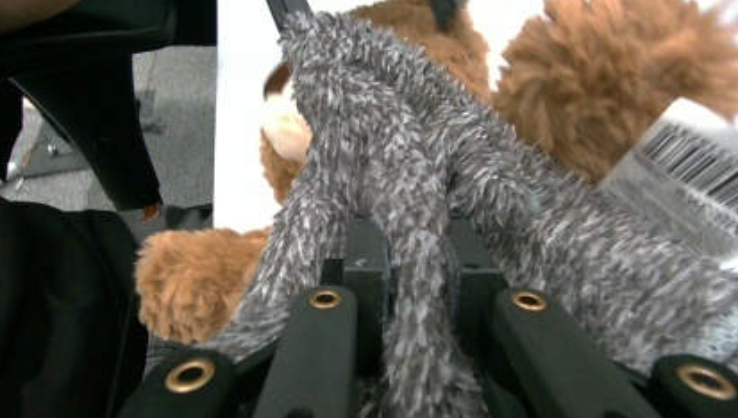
closest to lens, the spot at (556,329) or the spot at (394,192): The spot at (556,329).
distance from the spot at (261,322) to the spot at (56,352): 9 inches.
the spot at (292,211) camera distance: 4 inches.
depth at the spot at (56,352): 9 inches.
